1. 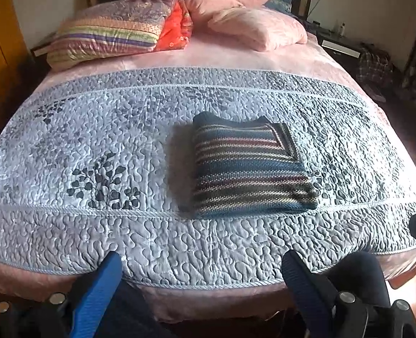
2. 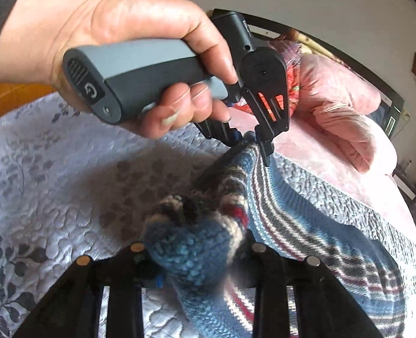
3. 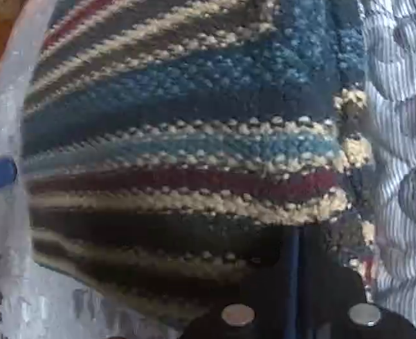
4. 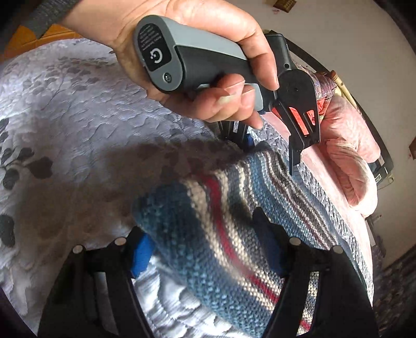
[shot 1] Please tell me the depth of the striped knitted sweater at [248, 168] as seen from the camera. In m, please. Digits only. 0.457
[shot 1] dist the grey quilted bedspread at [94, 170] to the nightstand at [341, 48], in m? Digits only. 2.142
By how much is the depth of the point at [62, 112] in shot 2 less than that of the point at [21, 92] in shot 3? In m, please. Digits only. 0.265
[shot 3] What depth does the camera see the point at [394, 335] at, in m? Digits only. 0.066
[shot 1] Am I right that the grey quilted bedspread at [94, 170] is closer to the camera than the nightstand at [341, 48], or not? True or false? True.
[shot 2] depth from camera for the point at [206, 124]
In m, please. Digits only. 0.315
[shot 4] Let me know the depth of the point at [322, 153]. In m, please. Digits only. 0.728
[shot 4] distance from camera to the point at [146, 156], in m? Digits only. 0.170
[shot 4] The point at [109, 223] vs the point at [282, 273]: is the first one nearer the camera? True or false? False.
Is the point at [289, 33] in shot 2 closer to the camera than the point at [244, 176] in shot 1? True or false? False.
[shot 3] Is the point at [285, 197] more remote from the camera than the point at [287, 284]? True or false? True.
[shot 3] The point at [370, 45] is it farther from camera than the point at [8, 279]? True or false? False.
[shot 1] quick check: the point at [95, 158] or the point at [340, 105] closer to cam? point at [95, 158]
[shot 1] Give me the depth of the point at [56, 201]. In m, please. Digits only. 0.450
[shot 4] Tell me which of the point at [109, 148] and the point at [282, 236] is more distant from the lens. point at [109, 148]
